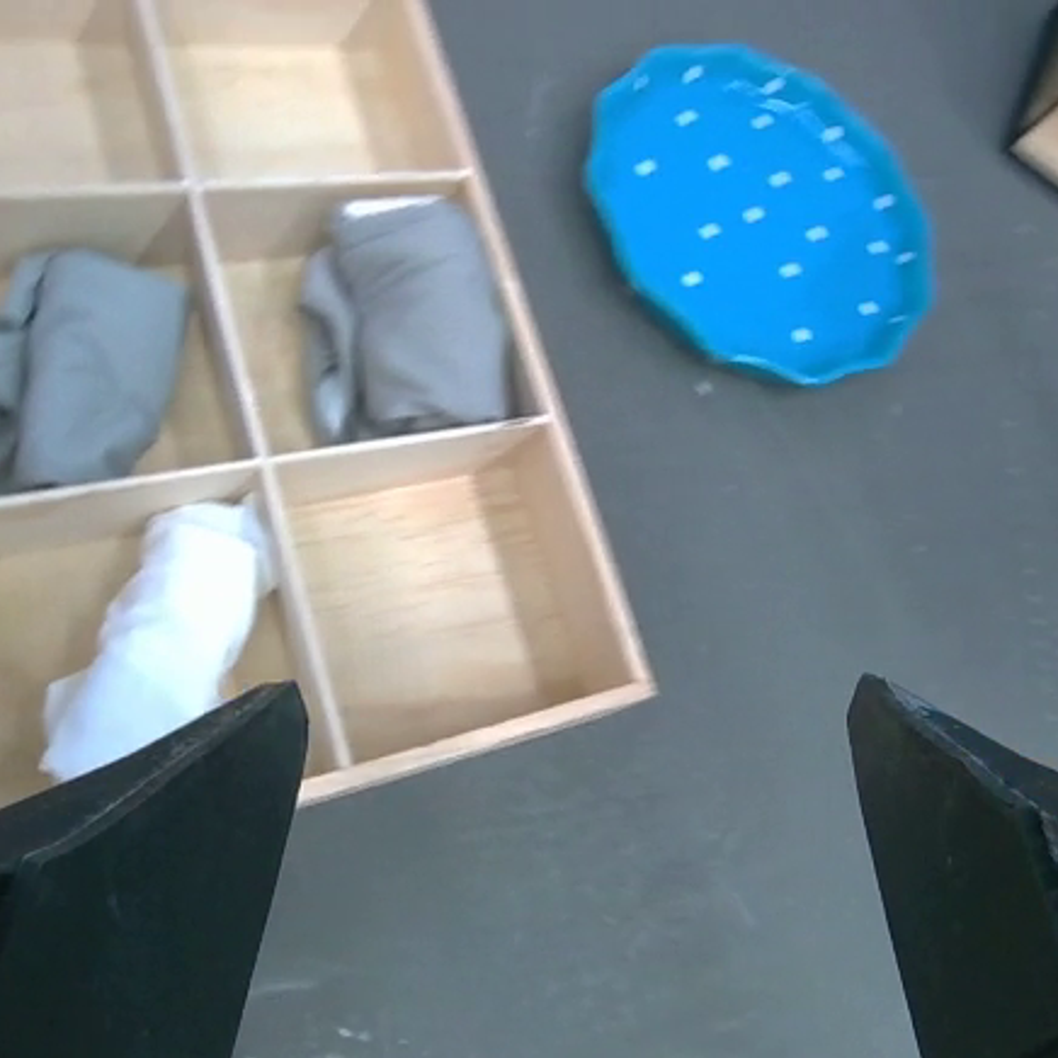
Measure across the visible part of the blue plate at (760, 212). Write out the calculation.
Real span ~ 19.6 cm
Edges: (617, 80), (901, 349)
Apparent span = sqrt((901 - 617)**2 + (349 - 80)**2) = 391 px
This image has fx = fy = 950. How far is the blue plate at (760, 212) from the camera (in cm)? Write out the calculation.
Depth = focal length * real span / apparent span = 950 * 19.6 / 391 = 47.6 cm
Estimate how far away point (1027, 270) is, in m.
0.568
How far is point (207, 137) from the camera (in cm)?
40.1
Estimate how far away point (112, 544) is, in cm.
34.0
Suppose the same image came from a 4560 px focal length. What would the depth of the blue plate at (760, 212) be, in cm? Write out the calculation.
Depth = focal length * real span / apparent span = 4560 * 19.6 / 391 = 228.6 cm
